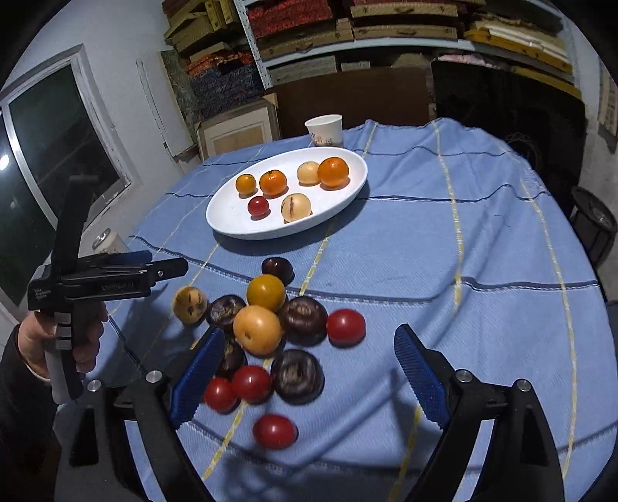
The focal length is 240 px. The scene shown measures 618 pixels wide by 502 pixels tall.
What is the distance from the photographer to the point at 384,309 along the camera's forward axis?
0.666 feet

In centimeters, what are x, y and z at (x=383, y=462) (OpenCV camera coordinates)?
(5.0, 13.8, 11.6)

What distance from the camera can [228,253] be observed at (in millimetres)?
313

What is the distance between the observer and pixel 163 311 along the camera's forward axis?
10.64 inches

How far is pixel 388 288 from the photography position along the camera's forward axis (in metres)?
0.217

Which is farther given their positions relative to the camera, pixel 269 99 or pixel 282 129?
pixel 282 129

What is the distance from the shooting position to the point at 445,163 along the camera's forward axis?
346 millimetres

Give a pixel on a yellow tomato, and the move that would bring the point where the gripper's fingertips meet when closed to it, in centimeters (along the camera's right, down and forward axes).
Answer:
(265,292), offset (-4.2, -1.0, 8.2)

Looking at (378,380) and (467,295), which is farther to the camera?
(467,295)

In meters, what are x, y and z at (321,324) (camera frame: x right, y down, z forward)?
(0.009, 0.050, 0.192)

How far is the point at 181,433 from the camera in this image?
15.5cm

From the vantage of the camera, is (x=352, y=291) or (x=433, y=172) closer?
(x=352, y=291)

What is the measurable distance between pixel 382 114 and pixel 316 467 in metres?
1.345

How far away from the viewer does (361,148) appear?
0.439 m

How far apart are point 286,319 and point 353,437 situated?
11.0 cm

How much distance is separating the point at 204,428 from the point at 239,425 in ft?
0.121

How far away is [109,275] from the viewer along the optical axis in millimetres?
132

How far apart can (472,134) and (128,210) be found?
1648 millimetres
